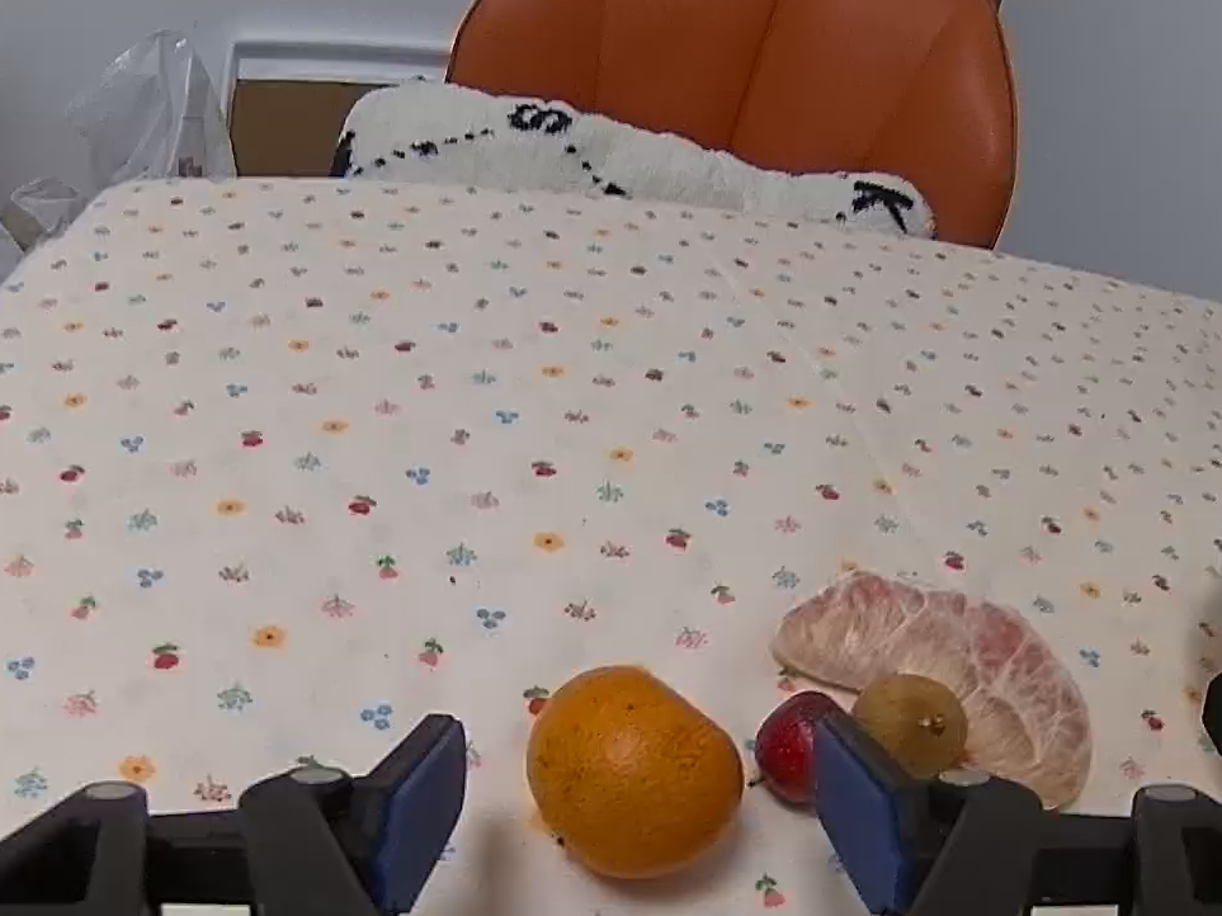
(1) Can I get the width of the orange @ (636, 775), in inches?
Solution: 1.6
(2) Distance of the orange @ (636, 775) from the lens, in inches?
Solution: 6.3
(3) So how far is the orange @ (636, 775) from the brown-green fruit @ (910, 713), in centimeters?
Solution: 7.5
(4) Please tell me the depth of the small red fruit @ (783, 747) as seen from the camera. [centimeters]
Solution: 19.6
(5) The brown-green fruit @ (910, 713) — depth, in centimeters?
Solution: 20.4
